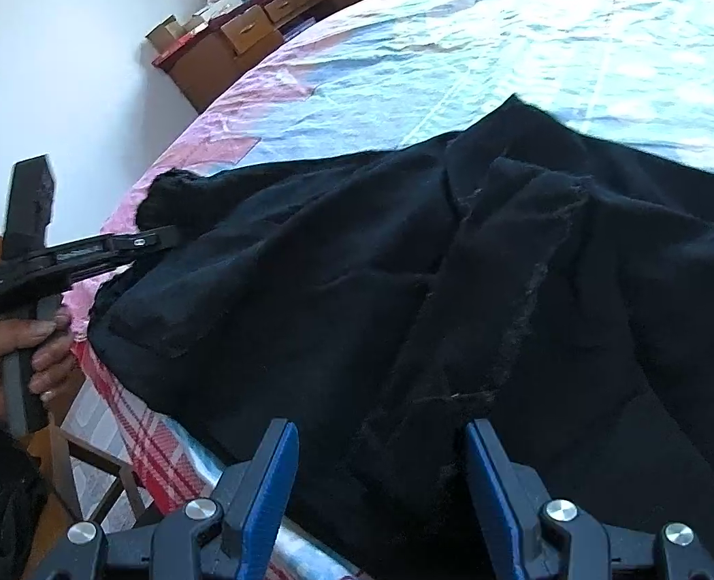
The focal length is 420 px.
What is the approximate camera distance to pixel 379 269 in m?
0.186

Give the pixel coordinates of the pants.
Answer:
(441, 274)

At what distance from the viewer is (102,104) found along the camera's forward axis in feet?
5.592

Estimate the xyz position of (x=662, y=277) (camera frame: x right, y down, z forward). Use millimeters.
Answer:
(104, -6, 115)

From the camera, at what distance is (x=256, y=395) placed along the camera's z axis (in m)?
0.192

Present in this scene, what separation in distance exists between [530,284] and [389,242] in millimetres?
77

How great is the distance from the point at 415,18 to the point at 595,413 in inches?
22.74

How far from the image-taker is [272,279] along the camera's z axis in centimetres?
21.9

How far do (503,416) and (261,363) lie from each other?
0.402 feet

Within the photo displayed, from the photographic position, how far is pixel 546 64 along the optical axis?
0.906ft

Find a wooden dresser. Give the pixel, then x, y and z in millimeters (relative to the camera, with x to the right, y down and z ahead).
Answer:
(250, 35), at (-502, -1186, 1644)

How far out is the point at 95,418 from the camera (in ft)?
4.956

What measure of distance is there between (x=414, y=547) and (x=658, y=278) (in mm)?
125

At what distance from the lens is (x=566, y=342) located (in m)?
0.124

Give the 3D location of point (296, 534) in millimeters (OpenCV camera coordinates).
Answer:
(-26, 99, 148)

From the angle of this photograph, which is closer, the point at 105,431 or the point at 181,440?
the point at 181,440

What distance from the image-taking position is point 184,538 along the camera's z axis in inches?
2.56

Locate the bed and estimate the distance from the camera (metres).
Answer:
(645, 22), 0.264 metres

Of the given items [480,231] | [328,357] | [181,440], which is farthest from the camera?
[181,440]

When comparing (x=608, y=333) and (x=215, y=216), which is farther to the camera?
(x=215, y=216)
